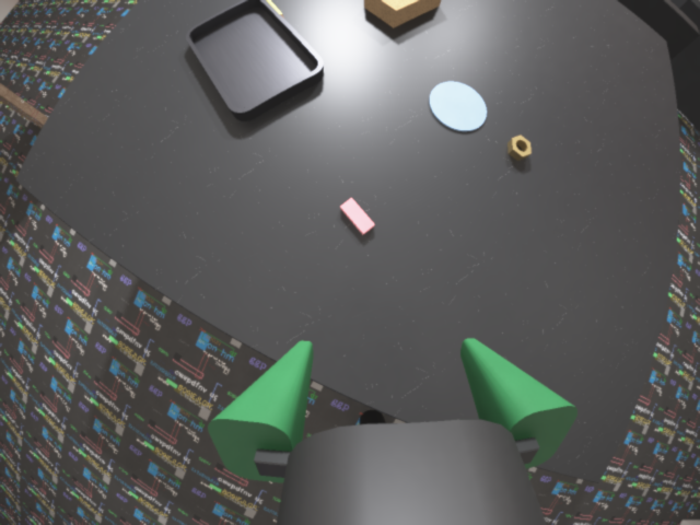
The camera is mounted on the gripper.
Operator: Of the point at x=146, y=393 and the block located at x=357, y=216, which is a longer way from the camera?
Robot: point at x=146, y=393
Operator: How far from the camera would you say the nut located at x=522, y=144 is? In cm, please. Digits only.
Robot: 44.2
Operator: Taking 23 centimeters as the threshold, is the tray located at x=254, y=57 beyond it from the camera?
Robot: Yes
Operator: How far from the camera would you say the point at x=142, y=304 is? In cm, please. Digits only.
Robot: 113.8
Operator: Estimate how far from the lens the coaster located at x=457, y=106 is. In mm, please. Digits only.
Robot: 452
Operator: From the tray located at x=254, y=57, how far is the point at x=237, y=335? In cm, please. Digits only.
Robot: 43.3
